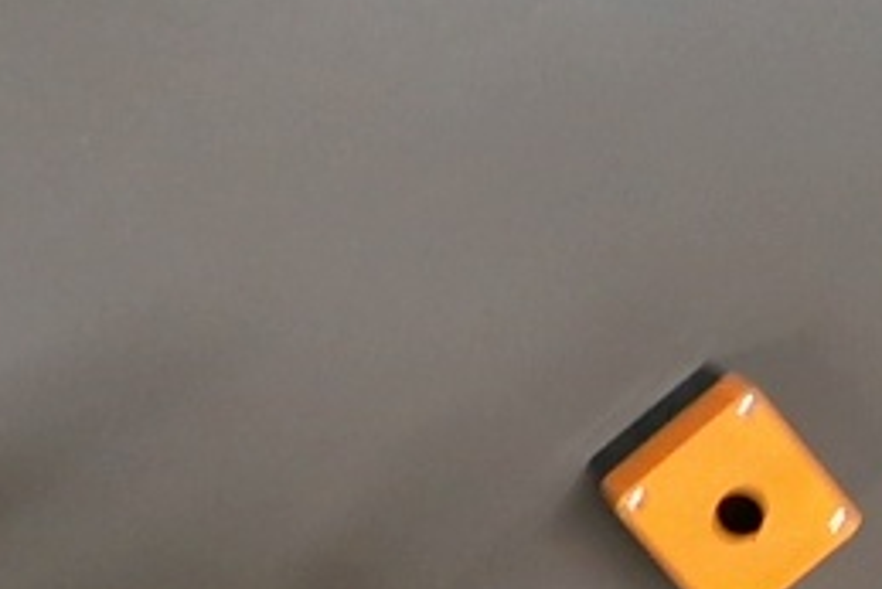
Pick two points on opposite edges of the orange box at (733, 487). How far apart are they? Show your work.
True size ≈ 7.4 cm
Endpoints: (654, 554), (795, 436)
Size in the image = √((795 - 654)² + (554 - 436)²) = 184 px
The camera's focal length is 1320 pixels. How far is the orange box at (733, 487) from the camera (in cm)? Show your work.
Distance = focal length × true size / size in the image = 1320 × 7.4 / 184 = 53.1 cm
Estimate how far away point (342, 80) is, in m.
0.549
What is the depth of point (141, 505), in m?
0.577
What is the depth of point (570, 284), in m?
0.574
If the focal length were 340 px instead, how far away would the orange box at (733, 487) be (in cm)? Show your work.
Distance = focal length × true size / size in the image = 340 × 7.4 / 184 = 13.7 cm
